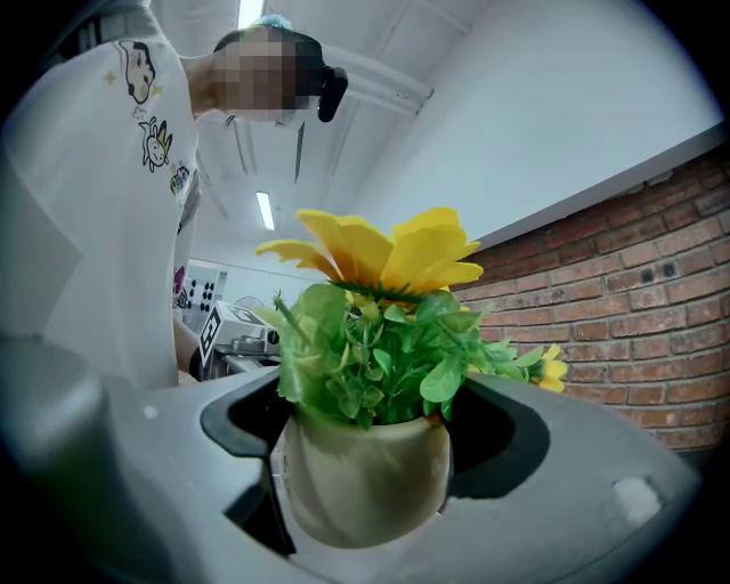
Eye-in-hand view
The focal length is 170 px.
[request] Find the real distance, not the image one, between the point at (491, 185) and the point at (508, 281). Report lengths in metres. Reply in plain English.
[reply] Going straight from the point at (491, 185) to the point at (508, 281) covers 0.353 m.
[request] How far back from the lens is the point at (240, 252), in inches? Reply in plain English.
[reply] In camera coordinates, the point at (240, 252) has a depth of 137.8 in.
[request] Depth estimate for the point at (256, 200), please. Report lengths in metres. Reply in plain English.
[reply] The point at (256, 200) appears at a camera distance of 2.797 m.
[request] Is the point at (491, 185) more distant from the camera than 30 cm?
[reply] yes
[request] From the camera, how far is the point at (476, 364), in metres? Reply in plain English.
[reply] The camera is separated from the point at (476, 364) by 0.084 m.
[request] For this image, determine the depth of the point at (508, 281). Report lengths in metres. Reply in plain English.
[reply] In this image, the depth of the point at (508, 281) is roughly 0.528 m.
